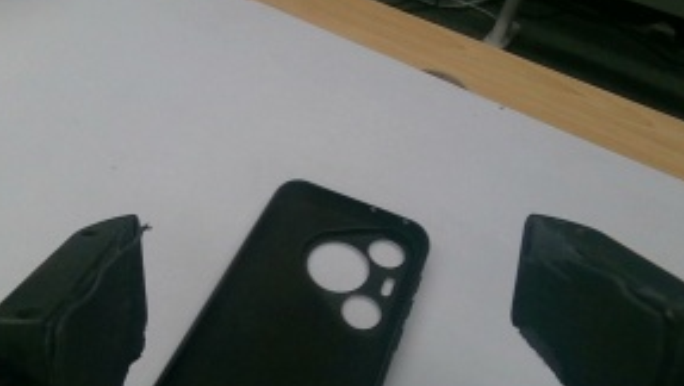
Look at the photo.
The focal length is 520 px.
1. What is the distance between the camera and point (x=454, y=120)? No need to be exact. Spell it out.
Thirty-three centimetres
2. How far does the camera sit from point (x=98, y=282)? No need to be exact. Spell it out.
Seven centimetres
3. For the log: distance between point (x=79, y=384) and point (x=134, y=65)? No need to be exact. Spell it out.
Twenty-nine centimetres
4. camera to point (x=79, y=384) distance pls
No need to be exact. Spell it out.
Seven centimetres
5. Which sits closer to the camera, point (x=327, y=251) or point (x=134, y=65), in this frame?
Point (x=327, y=251)
